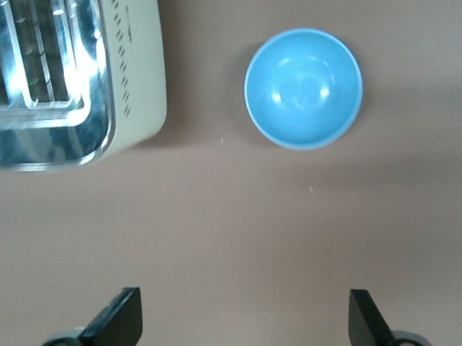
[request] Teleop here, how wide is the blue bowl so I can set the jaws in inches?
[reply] I'd put it at 5.4in.
